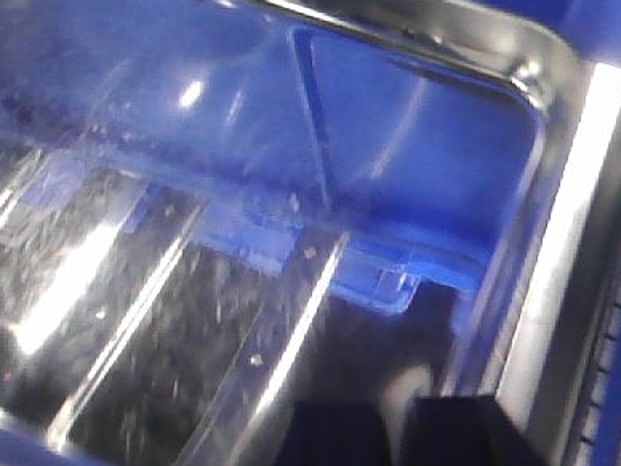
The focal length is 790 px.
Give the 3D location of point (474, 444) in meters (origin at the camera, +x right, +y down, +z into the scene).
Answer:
(0.021, 0.027, 0.098)

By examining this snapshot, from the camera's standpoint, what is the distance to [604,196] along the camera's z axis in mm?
250

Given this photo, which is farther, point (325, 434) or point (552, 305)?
point (552, 305)

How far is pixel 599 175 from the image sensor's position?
25.5cm

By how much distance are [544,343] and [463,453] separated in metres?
0.145

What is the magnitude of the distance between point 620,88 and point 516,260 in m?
0.075

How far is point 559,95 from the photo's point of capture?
271 mm

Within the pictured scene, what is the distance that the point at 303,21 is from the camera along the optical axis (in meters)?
0.291

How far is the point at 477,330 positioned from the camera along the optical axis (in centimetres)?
24.1

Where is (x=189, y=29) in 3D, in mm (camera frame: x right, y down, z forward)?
(-44, -75, 298)

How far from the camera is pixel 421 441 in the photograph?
0.332 feet

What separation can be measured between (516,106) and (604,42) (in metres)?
0.036

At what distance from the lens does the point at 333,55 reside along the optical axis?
29.0 centimetres

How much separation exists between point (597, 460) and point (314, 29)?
0.176 metres

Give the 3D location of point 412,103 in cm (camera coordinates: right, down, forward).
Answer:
(3.7, -4.7, 28.3)

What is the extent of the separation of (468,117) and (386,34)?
0.042 meters

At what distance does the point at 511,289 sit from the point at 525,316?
0.010 meters

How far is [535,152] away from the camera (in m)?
0.268

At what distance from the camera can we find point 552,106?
27.1cm

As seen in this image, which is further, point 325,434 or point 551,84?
point 551,84
